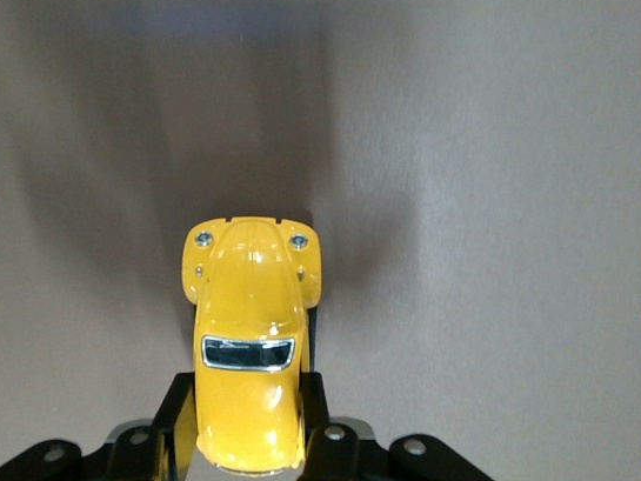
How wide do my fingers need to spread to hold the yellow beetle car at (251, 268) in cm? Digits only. 3.7
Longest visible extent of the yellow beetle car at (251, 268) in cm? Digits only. 8.1
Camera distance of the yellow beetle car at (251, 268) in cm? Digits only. 14.1
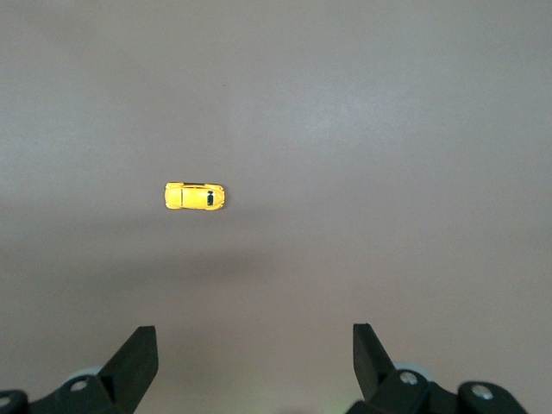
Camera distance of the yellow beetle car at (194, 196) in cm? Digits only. 57.0
